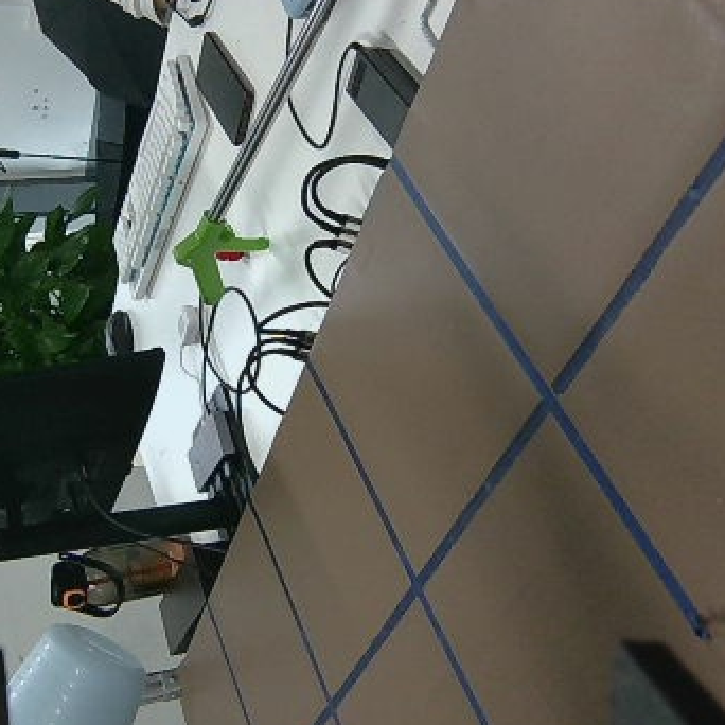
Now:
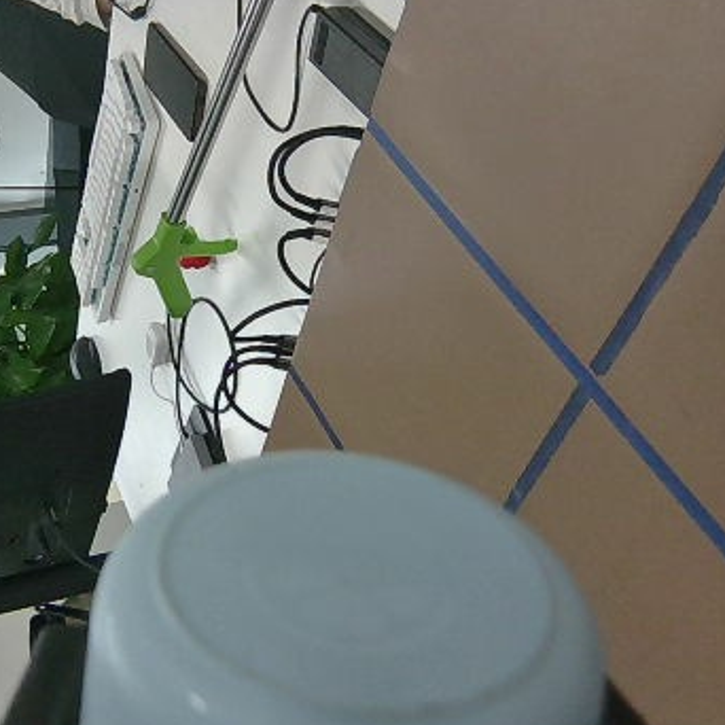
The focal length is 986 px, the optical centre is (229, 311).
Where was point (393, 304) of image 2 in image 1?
[398, 316]
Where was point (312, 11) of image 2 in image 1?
[353, 48]
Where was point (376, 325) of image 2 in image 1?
[383, 332]
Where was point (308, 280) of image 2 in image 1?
[329, 286]
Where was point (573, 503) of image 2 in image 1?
[530, 497]
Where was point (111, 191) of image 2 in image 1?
[157, 181]
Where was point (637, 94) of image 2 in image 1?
[603, 170]
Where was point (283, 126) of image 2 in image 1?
[319, 143]
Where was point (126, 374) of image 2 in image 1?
[161, 352]
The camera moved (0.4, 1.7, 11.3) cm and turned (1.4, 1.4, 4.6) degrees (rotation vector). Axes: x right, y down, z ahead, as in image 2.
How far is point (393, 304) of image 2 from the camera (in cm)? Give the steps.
Match in image 1: (398, 316)
Lens distortion: small
Corrected for the turn = (398, 316) rotated by (-1.4, -1.4, -4.6) degrees = (374, 327)
Shift in y = 327 − 304 = 23 px
Pixels from centre = 327 − 311 = 16 px
Depth = (focal length × move down − pixels from centre × move ahead) ÷ shift = (986 × 1.7 − 16 × 11.3) ÷ 23 = (1676.2 − 180.8) ÷ 23 = 1495.4 ÷ 23 = 65.0 cm
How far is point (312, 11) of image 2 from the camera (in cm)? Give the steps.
Match in image 1: (353, 48)
Lens distortion: small
Corrected for the turn = (353, 48) rotated by (-1.4, -1.4, -4.6) degrees = (308, 66)
Shift in y = 66 − 11 = 55 px
Pixels from centre = 66 − 311 = -245 px
Depth = (focal length × move down − pixels from centre × move ahead) ÷ shift = (986 × 1.7 − (-245) × 11.3) ÷ 55 = (1676.2 − (-2768.5)) ÷ 55 = 4444.7 ÷ 55 = 80.8 cm
